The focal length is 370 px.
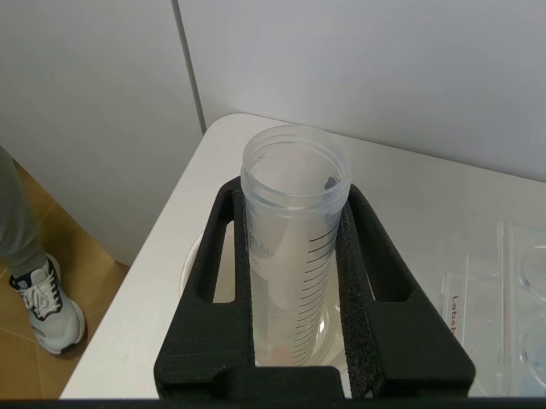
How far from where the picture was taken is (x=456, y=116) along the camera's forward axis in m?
0.270

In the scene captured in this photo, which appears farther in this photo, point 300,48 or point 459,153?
point 459,153

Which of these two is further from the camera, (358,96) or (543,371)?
(358,96)

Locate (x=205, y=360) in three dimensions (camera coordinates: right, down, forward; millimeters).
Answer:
(-13, 29, 67)

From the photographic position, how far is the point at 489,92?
0.247 metres

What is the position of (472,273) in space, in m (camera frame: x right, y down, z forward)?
(0.130, 0.045, 0.244)

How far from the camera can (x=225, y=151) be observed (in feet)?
1.017

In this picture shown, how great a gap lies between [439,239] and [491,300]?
0.056 meters

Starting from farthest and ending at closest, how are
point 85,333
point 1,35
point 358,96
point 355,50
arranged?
point 85,333 → point 1,35 → point 358,96 → point 355,50

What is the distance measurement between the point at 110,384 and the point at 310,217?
186 millimetres

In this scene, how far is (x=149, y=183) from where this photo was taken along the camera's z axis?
53.5 centimetres

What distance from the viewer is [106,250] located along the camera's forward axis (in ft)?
3.432

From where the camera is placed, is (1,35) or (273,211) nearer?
(273,211)

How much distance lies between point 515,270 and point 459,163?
0.138 m

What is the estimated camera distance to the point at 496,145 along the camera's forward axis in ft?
0.926

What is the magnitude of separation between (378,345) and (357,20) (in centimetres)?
21.7

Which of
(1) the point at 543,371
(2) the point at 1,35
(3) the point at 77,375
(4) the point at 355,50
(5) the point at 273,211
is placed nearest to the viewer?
(5) the point at 273,211

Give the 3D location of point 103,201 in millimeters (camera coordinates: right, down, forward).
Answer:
(-321, -5, 681)

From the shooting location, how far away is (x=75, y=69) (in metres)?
0.363

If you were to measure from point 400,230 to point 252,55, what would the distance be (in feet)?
0.563

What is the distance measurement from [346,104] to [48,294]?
3.099ft

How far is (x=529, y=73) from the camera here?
0.750 feet

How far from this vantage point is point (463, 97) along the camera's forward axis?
0.256 m
